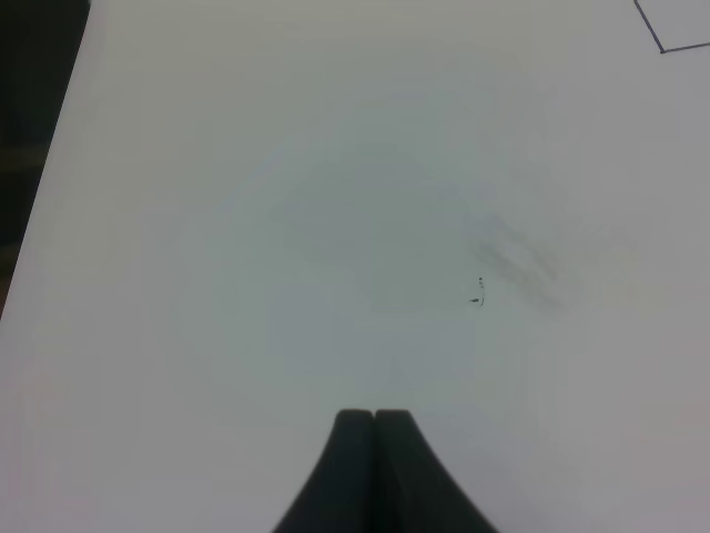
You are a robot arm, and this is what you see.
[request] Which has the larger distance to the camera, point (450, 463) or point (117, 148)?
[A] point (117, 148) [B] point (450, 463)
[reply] [A]
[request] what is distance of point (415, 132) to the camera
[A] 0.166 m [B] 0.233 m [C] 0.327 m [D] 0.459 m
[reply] [D]
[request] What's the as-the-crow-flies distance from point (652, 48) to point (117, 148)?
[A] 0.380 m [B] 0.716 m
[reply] [A]
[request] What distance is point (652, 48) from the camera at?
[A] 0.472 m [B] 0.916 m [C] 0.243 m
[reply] [A]
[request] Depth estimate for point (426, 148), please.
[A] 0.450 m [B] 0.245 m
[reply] [A]
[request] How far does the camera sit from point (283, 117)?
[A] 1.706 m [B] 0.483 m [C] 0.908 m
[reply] [B]
